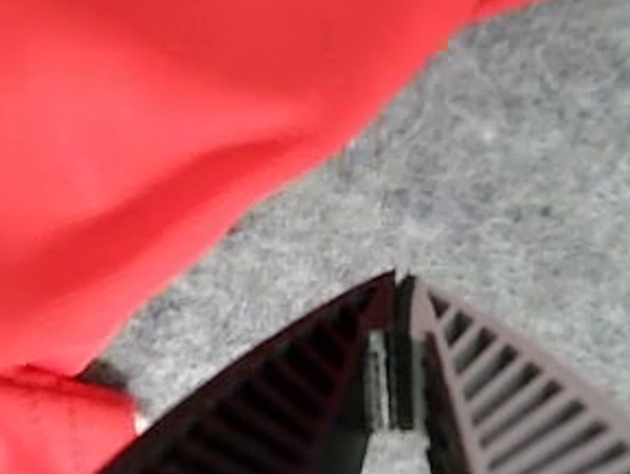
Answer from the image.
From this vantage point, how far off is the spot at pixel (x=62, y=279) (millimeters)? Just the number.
153
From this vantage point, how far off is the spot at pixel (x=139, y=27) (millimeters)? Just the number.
133
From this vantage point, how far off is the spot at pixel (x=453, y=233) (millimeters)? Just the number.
164
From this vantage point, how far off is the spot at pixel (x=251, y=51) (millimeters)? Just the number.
136
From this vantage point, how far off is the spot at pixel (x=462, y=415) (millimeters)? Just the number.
103
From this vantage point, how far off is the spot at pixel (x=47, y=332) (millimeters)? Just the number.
157
